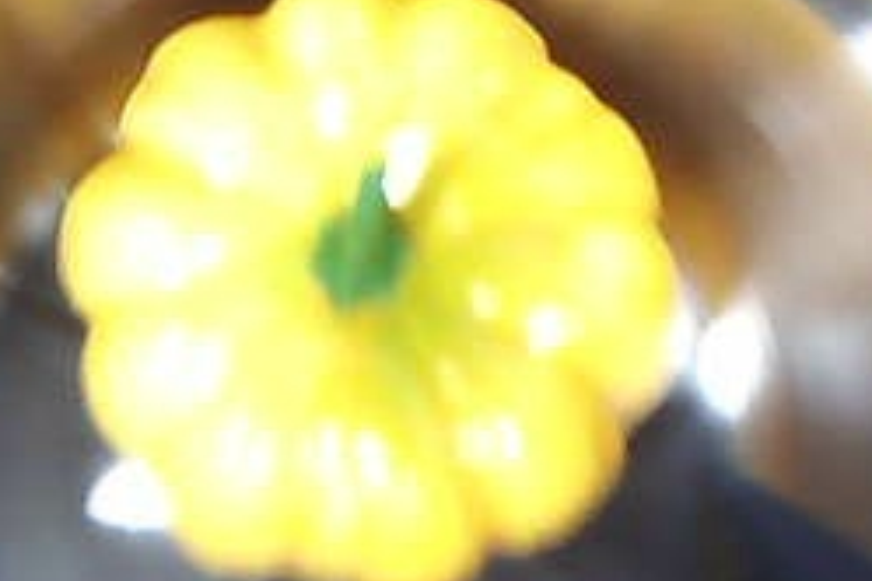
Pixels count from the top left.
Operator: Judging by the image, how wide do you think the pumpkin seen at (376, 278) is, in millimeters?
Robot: 74
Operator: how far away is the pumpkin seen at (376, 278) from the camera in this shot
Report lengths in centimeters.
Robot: 18
